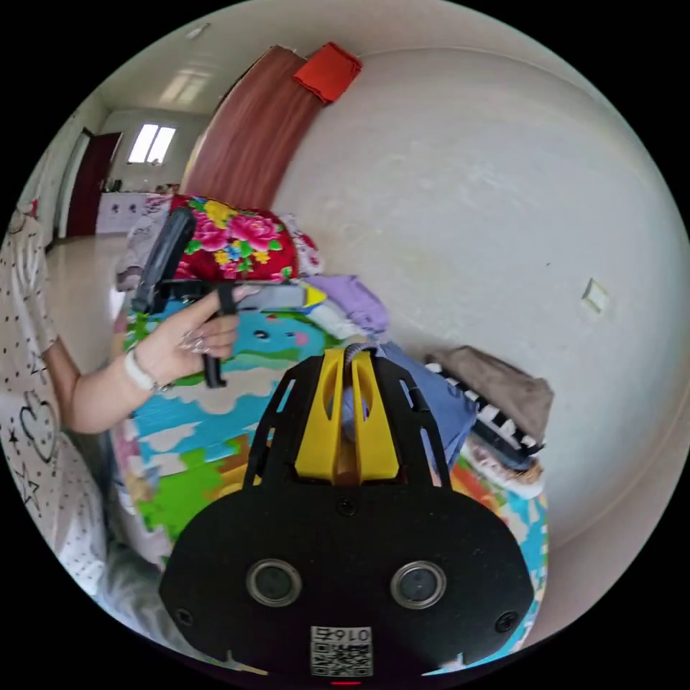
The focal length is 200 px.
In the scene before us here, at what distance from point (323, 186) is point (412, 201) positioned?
2.260 feet

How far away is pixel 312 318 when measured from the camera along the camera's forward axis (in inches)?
32.85

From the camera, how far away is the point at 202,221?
0.707 meters

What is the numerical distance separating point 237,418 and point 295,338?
0.394 meters

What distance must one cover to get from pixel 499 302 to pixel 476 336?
0.189 meters

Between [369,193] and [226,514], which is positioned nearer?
[226,514]

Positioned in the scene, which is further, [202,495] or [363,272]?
[363,272]

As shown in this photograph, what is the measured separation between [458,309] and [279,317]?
2.594 feet

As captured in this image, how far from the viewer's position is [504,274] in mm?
683

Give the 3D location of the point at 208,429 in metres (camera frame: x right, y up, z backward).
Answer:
(-0.246, -0.140, -0.293)

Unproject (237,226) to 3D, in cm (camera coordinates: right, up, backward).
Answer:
(-57.9, 65.2, -86.3)

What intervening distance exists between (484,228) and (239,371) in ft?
3.578

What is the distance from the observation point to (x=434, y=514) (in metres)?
0.041

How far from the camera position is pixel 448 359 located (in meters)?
0.626

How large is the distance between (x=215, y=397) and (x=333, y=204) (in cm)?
130.3

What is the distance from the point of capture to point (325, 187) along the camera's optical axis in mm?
1127

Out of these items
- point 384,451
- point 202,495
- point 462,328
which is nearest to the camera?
point 384,451

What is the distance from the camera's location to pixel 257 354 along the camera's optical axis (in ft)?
1.731

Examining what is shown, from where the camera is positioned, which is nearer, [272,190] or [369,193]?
[369,193]

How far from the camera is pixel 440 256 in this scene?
83.9cm

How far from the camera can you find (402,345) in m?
1.030

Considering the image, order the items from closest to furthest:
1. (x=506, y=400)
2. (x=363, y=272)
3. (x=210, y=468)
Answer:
(x=210, y=468), (x=506, y=400), (x=363, y=272)

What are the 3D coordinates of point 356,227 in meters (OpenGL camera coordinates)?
(0.055, 0.719, -1.062)
